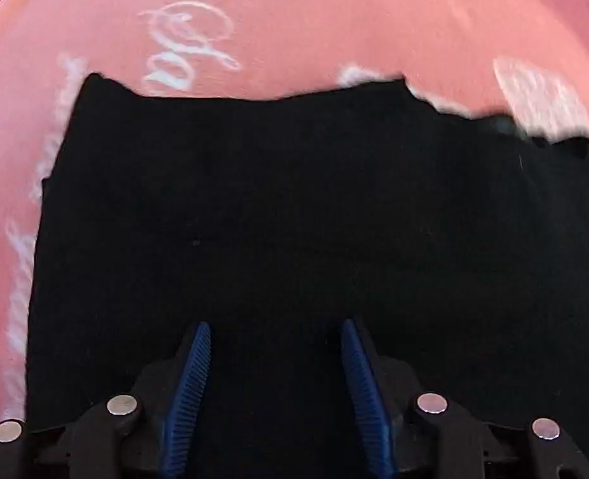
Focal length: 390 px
Let me know whether the point at <232, 413> is farther from the camera than 9 centimeters.
1) No 2) Yes
2
Let me know whether the point at <562, 312> is farther from the camera than 7 centimeters.
1) Yes 2) No
1
Let me know whether the black garment at <337, 218> is farther from the camera than 20 centimeters.
1) Yes 2) No
2
Let me know whether the point at <103, 362> is farther from the camera than 6 centimeters.
1) No 2) Yes
2
Let me know whether the point at <160, 57> is farther from the camera than 10 centimeters.
1) Yes 2) No
1
Let me know whether the point at <123, 150> is farther from the camera than 10 centimeters.
1) No 2) Yes
2
What's the distance from my viewpoint to the point at <166, 407>?
1) 2.0 centimeters 2) 7.8 centimeters 3) 4.0 centimeters 4) 15.5 centimeters
2
